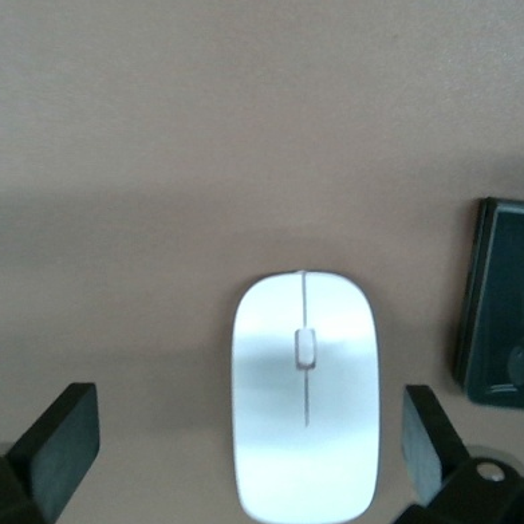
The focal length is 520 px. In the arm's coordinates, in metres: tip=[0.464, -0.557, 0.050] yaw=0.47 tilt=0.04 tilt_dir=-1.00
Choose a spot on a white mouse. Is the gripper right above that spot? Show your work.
White mouse: at (303, 396)
Going straight down, the gripper lands at: (255, 372)
Offset right in the image ≈ 0.018 m
Offset up in the image ≈ -0.009 m
Image right, in the arm's axes = (cos(yaw), sin(yaw)) = (cos(0.47), sin(0.47)) = (0.892, 0.453)
Image up, in the arm's axes = (-sin(yaw), cos(yaw)) = (-0.453, 0.892)
Move = offset right × image right + offset up × image up = 0.018 × (0.892, 0.453) + (-0.009) × (-0.453, 0.892) = (0.020, 0.000) m
Target = tip + move = (0.464, -0.557) + (0.020, 0.000) = (0.484, -0.557) m
Length of the move = √(0.020² + 0.000²) = 0.02000 m
Lined up (within 0.02 m)? 0.02000 ≥ 0.02, so no
